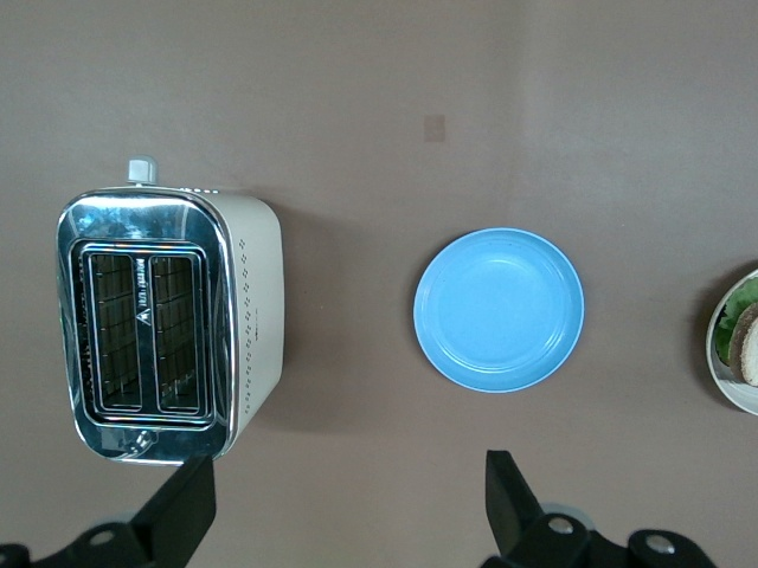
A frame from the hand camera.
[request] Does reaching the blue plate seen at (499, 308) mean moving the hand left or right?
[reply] right
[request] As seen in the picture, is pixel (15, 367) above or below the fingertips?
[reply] Above
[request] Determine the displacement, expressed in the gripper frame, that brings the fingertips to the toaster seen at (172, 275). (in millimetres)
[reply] left by 176, up by 53, forward by 245
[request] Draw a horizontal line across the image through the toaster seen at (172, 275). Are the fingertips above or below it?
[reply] Below
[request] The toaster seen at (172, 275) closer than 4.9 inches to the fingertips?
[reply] No
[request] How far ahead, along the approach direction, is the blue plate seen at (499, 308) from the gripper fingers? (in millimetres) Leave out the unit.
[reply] 391
